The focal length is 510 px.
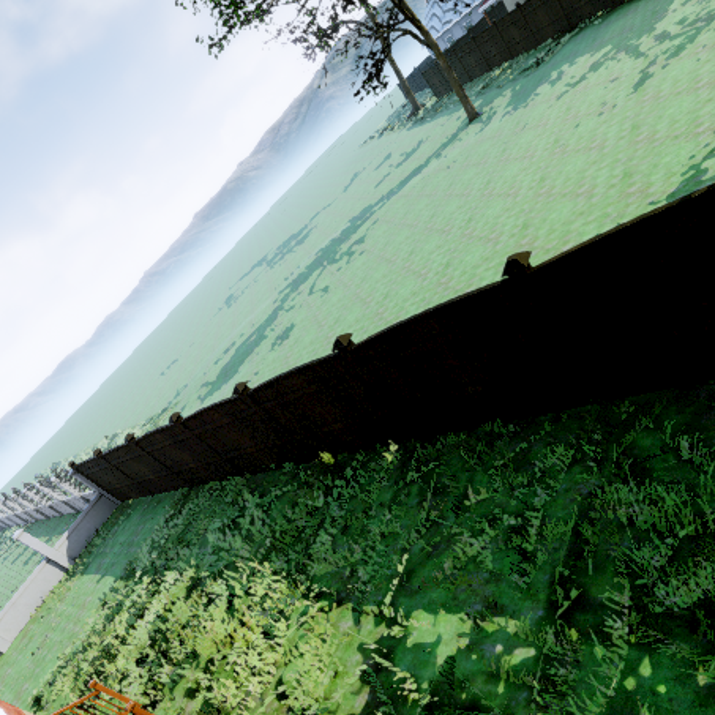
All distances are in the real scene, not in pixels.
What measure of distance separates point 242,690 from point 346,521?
10.2ft

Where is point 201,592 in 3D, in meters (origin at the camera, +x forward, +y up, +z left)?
(10.31, -4.97, 3.29)

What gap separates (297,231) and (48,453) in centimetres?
4129

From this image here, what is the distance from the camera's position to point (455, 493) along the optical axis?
25.0 ft

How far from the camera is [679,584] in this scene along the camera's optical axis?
4439 mm

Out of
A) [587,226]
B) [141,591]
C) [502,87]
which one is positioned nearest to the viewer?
[587,226]

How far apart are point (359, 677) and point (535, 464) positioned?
3.73m

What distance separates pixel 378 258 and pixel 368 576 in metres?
15.5

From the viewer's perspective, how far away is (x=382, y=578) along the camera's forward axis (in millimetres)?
7310

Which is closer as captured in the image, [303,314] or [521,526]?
[521,526]

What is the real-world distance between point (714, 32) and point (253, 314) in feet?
83.1

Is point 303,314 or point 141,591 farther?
point 303,314

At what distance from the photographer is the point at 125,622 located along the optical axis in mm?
11968

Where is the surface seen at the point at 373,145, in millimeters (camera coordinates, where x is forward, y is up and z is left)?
(57003, 22593, -1768)

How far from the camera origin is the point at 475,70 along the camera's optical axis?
3867 centimetres

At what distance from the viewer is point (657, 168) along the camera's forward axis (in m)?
10.9

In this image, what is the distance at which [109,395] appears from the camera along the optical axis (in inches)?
2405

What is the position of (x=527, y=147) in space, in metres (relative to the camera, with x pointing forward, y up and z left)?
(18.13, 7.20, -5.93)

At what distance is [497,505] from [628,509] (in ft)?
5.90

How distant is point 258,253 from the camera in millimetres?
61417

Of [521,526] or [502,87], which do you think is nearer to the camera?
[521,526]

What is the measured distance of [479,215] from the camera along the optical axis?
16.4 metres

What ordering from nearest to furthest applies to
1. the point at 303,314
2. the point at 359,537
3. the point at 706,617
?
the point at 706,617 < the point at 359,537 < the point at 303,314
